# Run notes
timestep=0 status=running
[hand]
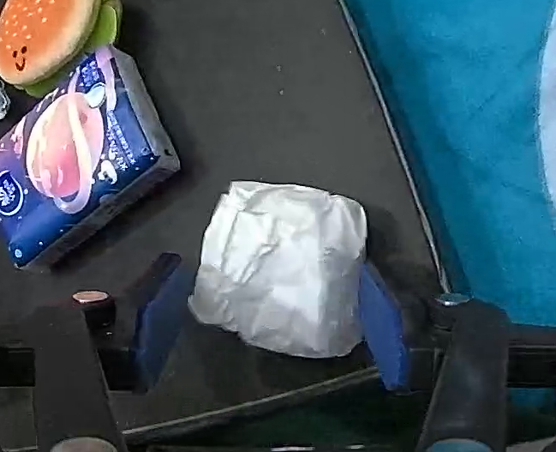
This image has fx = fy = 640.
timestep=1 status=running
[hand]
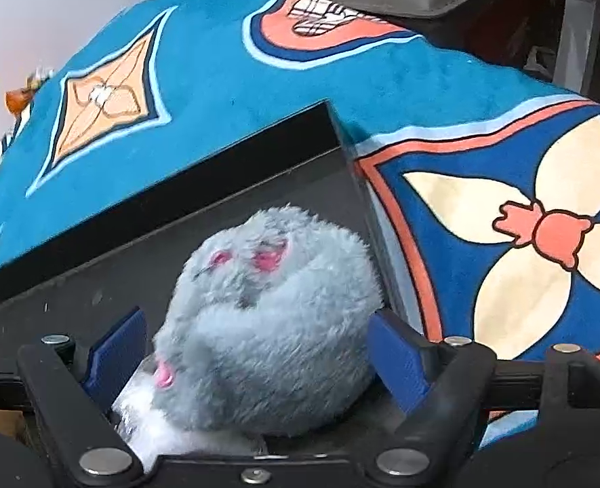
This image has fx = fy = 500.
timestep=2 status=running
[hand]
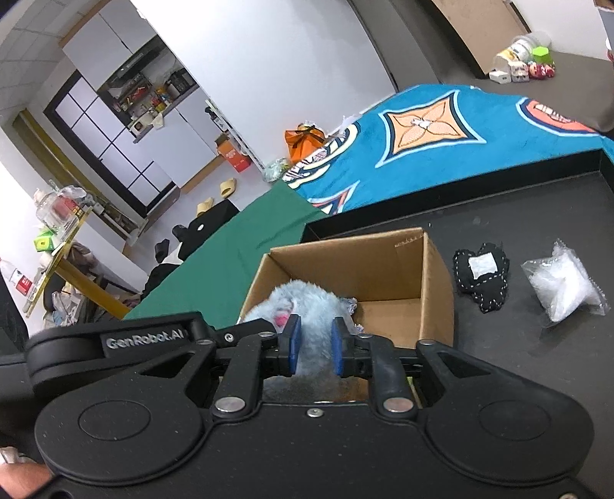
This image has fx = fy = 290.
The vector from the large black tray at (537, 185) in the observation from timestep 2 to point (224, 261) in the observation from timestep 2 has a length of 20 inches.
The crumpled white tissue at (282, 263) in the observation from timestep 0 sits 5 inches from the camera.
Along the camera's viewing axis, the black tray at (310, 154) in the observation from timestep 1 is 11 inches out.
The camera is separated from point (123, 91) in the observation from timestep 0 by 8 inches.
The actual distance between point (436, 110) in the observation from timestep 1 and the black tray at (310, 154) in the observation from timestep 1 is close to 3 inches.
